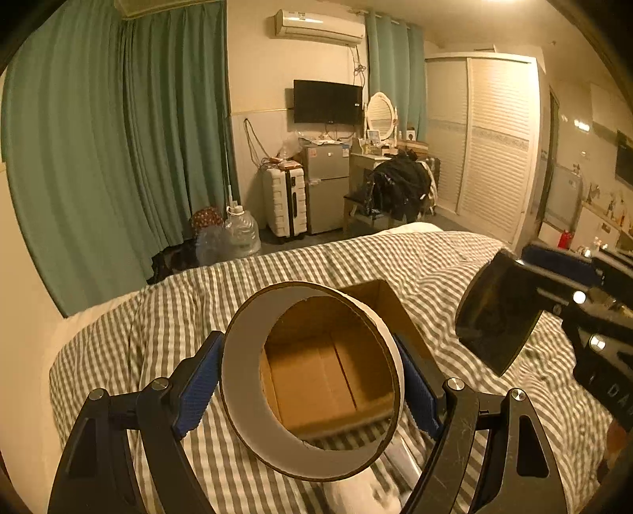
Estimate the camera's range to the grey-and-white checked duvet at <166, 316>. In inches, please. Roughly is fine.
That's 15 in.

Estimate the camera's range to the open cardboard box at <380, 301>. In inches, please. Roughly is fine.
That's 16 in.

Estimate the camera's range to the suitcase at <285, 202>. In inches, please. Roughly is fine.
That's 75 in.

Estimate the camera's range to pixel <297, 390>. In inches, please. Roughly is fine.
That's 14 in.

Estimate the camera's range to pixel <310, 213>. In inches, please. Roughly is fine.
That's 81 in.

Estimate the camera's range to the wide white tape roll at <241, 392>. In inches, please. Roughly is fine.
That's 4 in.

